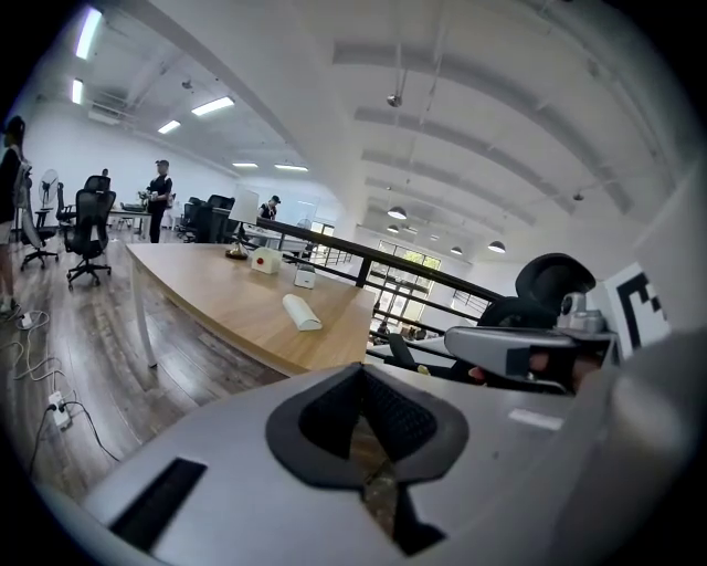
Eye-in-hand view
Query: Verify: point column 418, row 189 has smaller depth from the camera than point column 453, row 184.
A: Yes
B: No
Result: B
Query: Given point column 413, row 137 and point column 479, row 255, return the one farther from the camera.
A: point column 479, row 255
B: point column 413, row 137
Result: A
Query: How far is point column 419, row 194 from me, looking through this camera?
A: 4.56m
B: 2.26m
C: 0.56m
D: 1.12m
Result: A
Query: What's the distance to point column 362, row 205 from the camera position?
A: 9.56m
B: 5.61m
C: 1.94m
D: 3.30m
Result: B
Query: i need the depth for point column 361, row 357
A: 0.10m
B: 0.72m
C: 0.37m
D: 0.19m
Result: C
Query: Straight-line distance, point column 362, row 205 to point column 419, row 194?
A: 0.92m
B: 1.98m
Result: B
